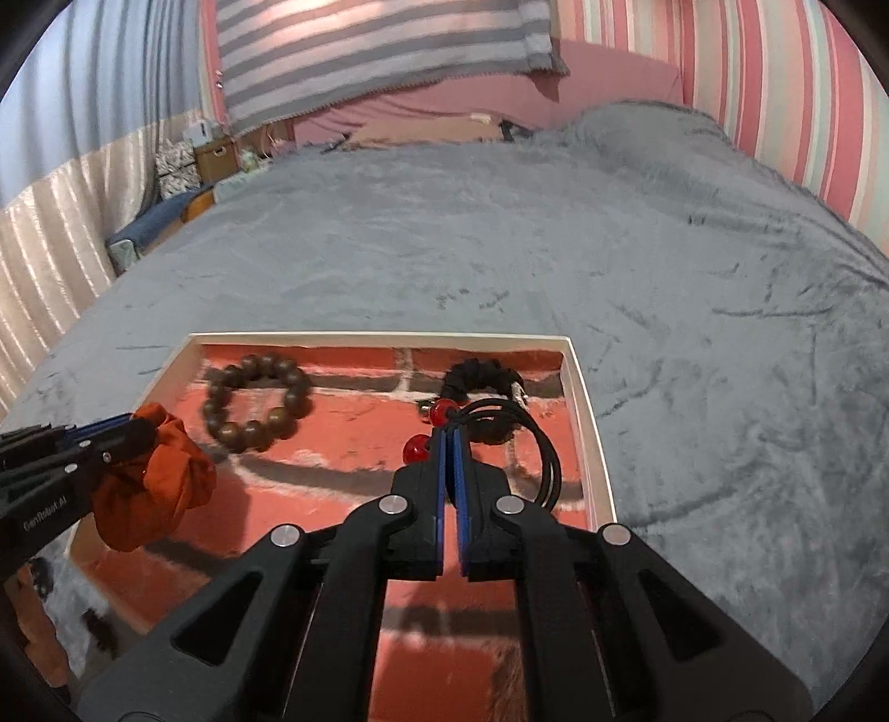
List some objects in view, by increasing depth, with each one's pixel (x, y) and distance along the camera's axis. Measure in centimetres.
- brown bead bracelet: [281, 421], 21.2 cm
- black scrunchie: [471, 375], 23.2 cm
- red brick-pattern tray: [420, 385], 25.1 cm
- pink pillow: [429, 90], 124.9 cm
- brown box: [216, 160], 148.3 cm

